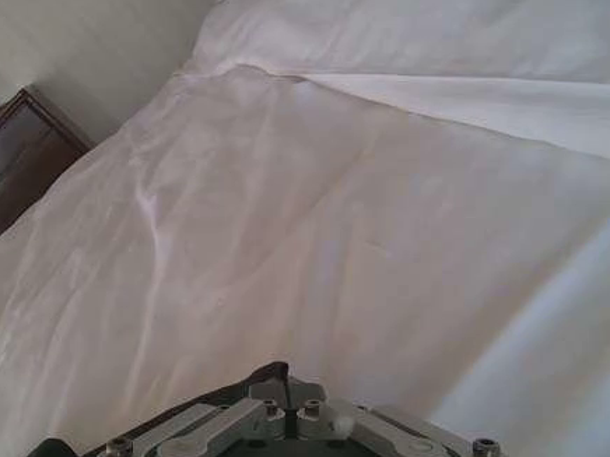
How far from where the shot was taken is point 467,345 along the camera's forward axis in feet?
0.709

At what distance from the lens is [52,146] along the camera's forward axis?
260.5cm

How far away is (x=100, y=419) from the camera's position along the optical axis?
37.5 cm

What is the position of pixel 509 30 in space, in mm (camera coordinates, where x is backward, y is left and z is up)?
(-285, -100, 97)

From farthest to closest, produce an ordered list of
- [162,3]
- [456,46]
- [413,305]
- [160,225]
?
[162,3], [160,225], [456,46], [413,305]

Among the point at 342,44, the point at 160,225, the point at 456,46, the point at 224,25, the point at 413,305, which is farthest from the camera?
the point at 224,25

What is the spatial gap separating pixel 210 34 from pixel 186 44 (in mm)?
2247

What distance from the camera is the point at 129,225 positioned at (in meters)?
0.657

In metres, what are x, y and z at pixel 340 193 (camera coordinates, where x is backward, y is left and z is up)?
(-0.351, -0.022, 0.021)

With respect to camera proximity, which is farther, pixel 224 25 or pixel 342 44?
pixel 224 25

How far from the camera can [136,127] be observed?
121.8cm

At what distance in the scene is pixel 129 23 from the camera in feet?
9.819

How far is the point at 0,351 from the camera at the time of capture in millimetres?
638

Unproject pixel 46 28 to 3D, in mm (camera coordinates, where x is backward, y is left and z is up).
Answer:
(-2851, 1371, 1064)

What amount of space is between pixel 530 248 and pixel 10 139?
2779 mm

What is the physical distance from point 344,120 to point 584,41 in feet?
0.701

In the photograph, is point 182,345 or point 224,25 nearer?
point 182,345

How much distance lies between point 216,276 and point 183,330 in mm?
47

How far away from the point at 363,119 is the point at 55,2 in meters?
2.986

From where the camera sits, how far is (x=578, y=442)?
0.168 m

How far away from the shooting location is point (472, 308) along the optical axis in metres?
0.227

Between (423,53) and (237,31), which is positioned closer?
(423,53)

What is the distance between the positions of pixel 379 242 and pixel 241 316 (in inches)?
4.04
